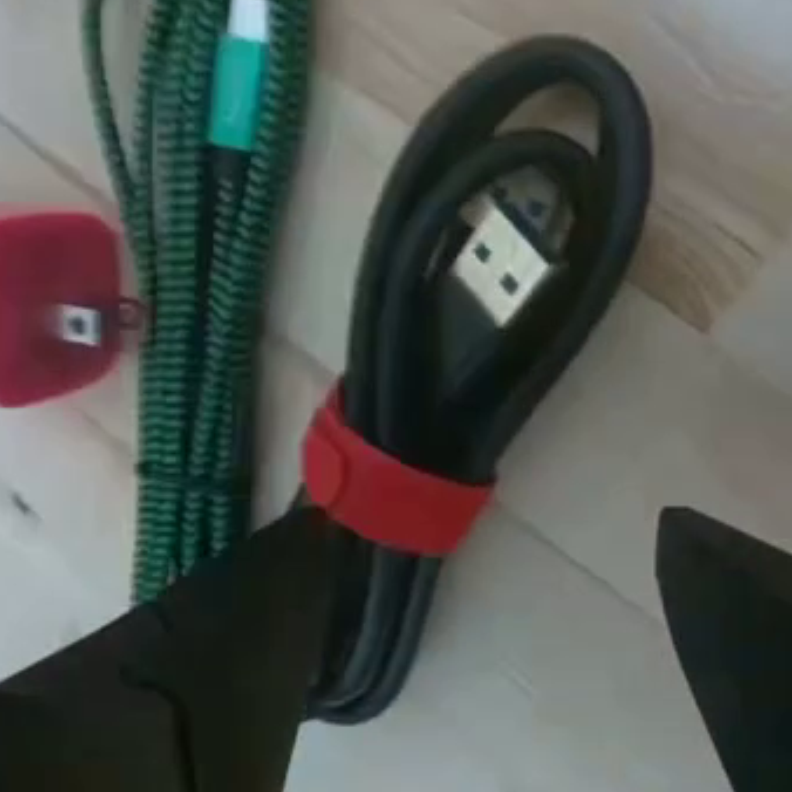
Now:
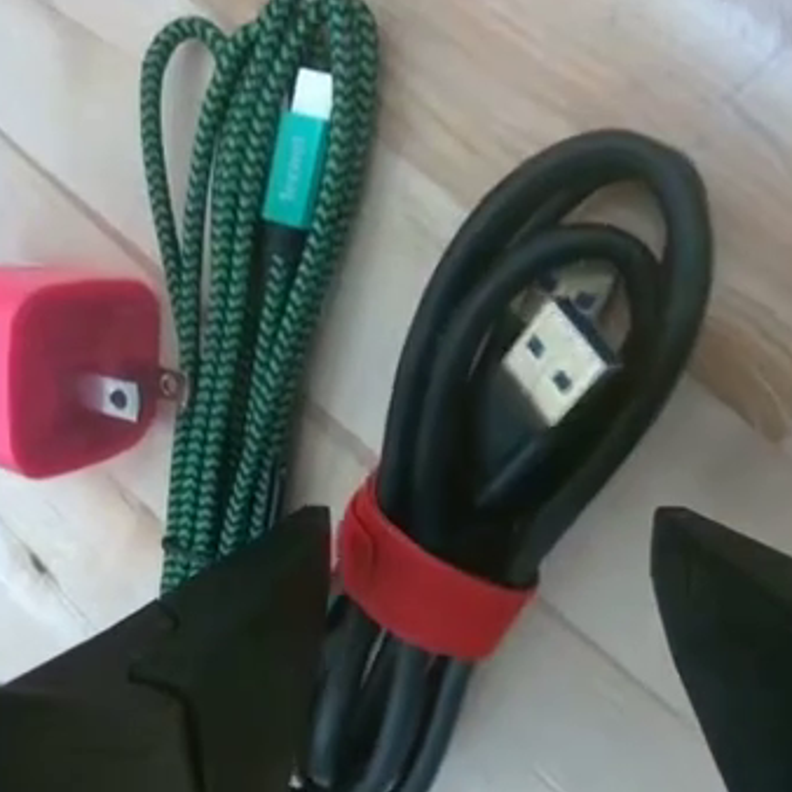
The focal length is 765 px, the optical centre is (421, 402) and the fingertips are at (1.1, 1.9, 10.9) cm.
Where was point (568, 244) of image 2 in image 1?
[513, 150]
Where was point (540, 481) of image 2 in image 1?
[495, 381]
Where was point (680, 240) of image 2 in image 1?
[620, 135]
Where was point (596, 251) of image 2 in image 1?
[539, 156]
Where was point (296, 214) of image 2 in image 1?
[241, 137]
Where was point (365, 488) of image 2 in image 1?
[329, 403]
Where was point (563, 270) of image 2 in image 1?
[509, 177]
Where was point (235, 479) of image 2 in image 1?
[200, 400]
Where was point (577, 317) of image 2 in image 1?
[521, 221]
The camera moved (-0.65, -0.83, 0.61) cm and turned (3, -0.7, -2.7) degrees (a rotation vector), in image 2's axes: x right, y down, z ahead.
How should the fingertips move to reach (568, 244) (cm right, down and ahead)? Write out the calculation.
Match in image 1: (513, 150)
Lens distortion: small
Without the rotation = (513, 150) rotated by (-3, 0.7, 2.7) degrees = (532, 198)
Disparity in y = 198 - 244 = -46 px
Pixels from centre = 198 - 402 = -204 px
Depth = (focal length * move down - pixels from centre * move ahead) / disparity = (765 * (-0.83) - (-204) * 0.61) / (-46) = (-634.95 - (-124.44)) / (-46) = -510.51 / (-46) = 11.1 cm
Right of the camera = (x - centre x) * depth / focal length = (568 - 421) * 11.1 / 765 = 2.1 cm
Down from the camera = (y - centre y) * depth / focal length = (244 - 402) * 11.1 / 765 = -2.3 cm
Offset = (right, down, depth) - fingertips = (2.1, -2.3, 11.1) - (1.1, 1.9, 10.9) = (1.0, -4.2, 0.2) cm
Is that point where the fingertips would close? no
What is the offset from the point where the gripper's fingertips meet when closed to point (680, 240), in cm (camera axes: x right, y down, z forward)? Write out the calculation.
Match in image 1: (620, 135)
Lens distortion: small
Without the rotation = (620, 135) rotated by (-3, 0.7, 2.7) degrees = (638, 188)
Disparity in y = 188 - 240 = -52 px
Pixels from centre = 188 - 402 = -214 px
Depth = (focal length * move down - pixels from centre * move ahead) / disparity = (765 * (-0.83) - (-214) * 0.61) / (-52) = (-634.95 - (-130.54)) / (-52) = -504.41 / (-52) = 9.7 cm
Right of the camera = (x - centre x) * depth / focal length = (680 - 421) * 9.7 / 765 = 3.3 cm
Down from the camera = (y - centre y) * depth / focal length = (240 - 402) * 9.7 / 765 = -2.1 cm
Offset = (right, down, depth) - fingertips = (3.3, -2.1, 9.7) - (1.1, 1.9, 10.9) = (2.2, -4.0, -1.2) cm
Is that point where the fingertips would close? no
